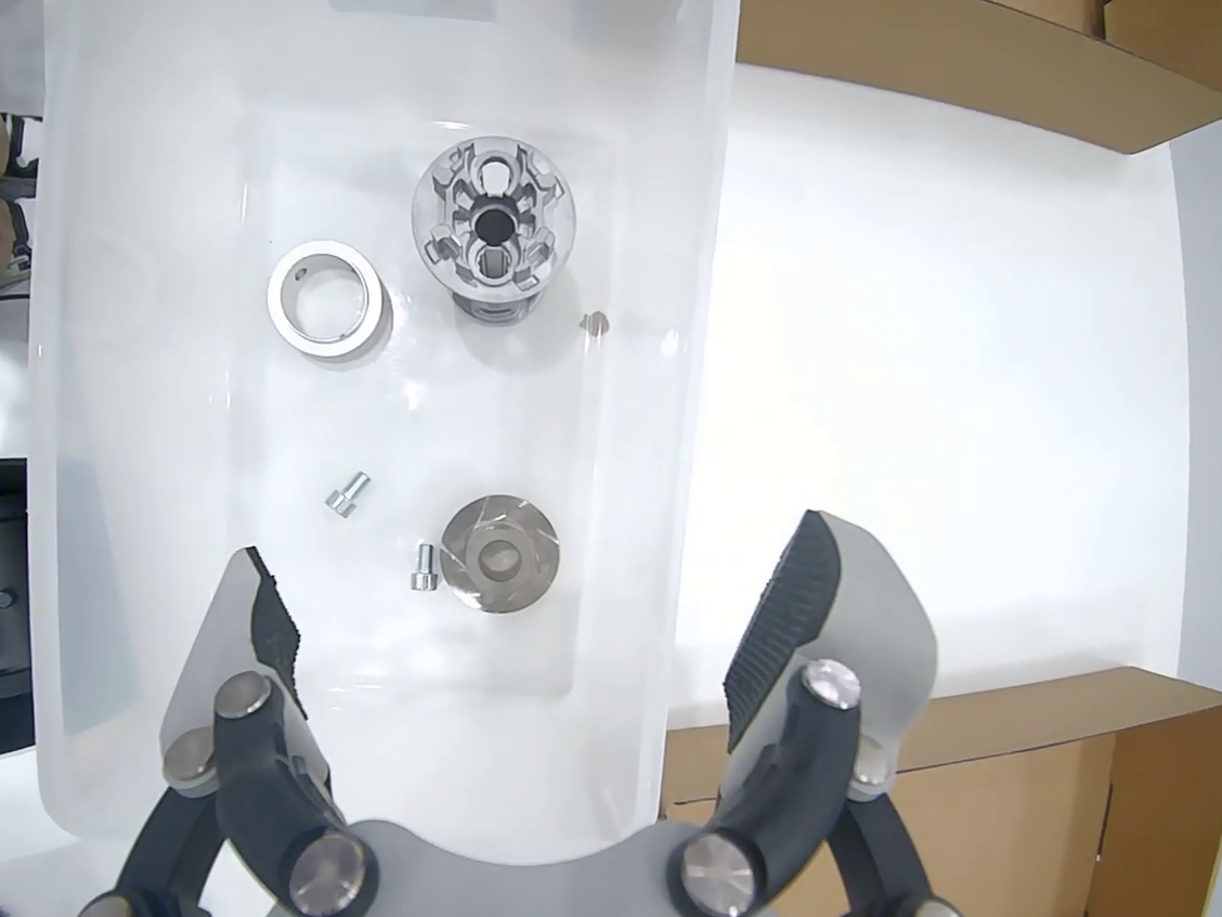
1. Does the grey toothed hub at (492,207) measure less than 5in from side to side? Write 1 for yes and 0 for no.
1
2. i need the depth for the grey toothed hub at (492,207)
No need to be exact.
7in
